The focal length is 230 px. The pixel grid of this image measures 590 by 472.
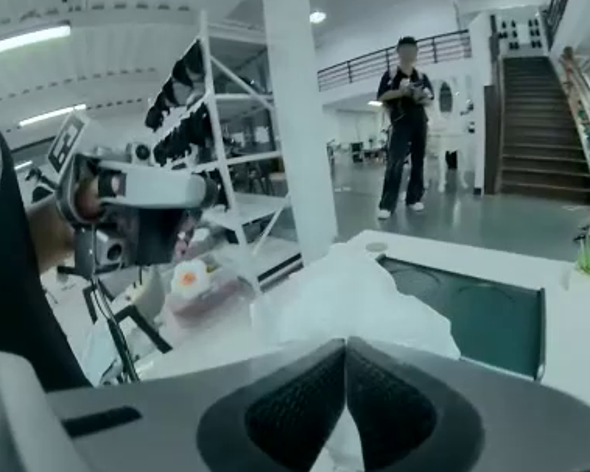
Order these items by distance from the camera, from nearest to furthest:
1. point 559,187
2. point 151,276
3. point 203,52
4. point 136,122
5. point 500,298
point 500,298 < point 151,276 < point 203,52 < point 559,187 < point 136,122

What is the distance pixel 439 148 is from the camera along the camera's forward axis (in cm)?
238.3

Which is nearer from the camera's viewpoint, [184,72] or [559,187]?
[184,72]

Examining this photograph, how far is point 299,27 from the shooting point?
4.176ft

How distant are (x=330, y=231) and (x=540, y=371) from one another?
5.838 feet

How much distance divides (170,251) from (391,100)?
2306mm

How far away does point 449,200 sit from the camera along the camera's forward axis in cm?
221.6

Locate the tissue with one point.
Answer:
[351, 298]

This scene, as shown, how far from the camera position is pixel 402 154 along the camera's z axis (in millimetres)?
1993

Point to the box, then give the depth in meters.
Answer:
(480, 317), 0.197 meters

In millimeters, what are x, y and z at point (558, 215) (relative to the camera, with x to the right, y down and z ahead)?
(2327, -160, 1299)

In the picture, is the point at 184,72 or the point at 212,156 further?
the point at 212,156

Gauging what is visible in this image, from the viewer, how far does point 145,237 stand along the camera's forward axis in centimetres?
22.4

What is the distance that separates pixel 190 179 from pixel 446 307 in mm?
285

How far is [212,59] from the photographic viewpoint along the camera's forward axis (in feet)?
4.01

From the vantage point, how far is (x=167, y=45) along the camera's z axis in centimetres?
263.2

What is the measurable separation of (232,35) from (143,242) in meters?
1.68

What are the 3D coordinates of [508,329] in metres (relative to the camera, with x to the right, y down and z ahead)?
(0.209, 0.100, 0.168)

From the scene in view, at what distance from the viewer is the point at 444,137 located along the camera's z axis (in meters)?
2.33
